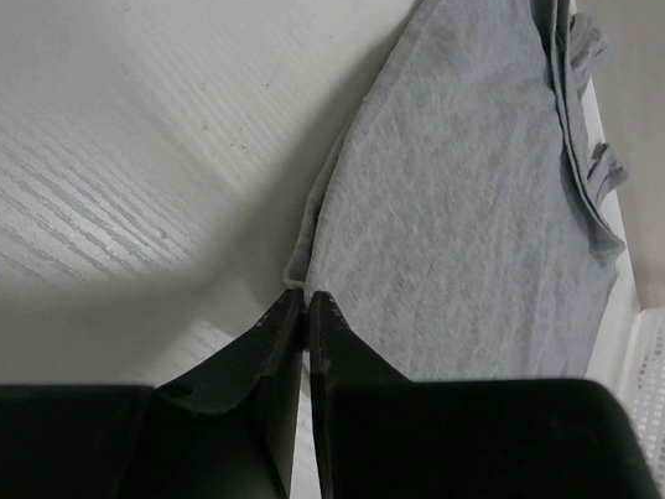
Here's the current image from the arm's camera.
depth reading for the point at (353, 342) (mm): 99
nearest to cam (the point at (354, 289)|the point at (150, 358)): point at (150, 358)
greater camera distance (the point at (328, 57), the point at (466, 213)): point at (466, 213)
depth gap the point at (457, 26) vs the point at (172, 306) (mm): 94
